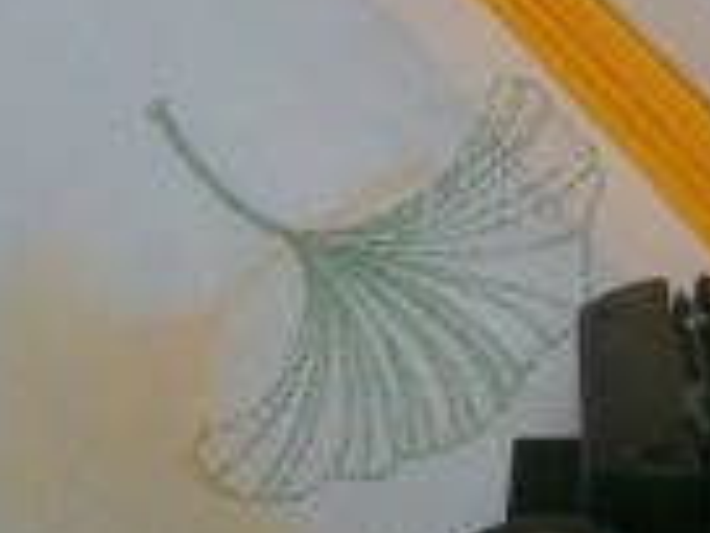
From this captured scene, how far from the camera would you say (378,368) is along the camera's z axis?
0.121 meters

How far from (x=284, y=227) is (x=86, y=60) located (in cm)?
4.1

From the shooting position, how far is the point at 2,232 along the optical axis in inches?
5.88

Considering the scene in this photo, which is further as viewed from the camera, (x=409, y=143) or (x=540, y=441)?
(x=409, y=143)

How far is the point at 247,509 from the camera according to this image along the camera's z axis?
120 millimetres

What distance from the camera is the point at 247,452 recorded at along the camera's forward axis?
0.122m

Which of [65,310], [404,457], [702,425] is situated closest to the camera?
[702,425]

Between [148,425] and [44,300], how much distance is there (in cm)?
2.3

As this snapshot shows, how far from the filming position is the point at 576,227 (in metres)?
0.119

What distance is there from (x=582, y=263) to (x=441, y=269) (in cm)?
1.5

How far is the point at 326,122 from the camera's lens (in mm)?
138

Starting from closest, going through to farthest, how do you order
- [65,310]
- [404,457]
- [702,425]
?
[702,425] < [404,457] < [65,310]

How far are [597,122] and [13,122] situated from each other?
0.077m

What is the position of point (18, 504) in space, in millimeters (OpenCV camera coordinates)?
(-35, 26, 131)

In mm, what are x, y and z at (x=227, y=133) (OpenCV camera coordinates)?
(-14, -16, 143)

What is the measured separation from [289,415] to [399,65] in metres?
0.044

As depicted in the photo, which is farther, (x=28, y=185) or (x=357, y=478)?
(x=28, y=185)

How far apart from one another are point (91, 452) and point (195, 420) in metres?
0.012

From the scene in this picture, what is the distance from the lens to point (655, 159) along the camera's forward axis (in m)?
0.119

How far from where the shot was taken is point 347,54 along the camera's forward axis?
14.1cm

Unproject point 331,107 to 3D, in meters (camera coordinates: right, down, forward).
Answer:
(-0.002, -0.019, 0.139)

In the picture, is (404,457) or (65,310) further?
(65,310)

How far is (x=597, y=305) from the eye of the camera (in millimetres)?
88
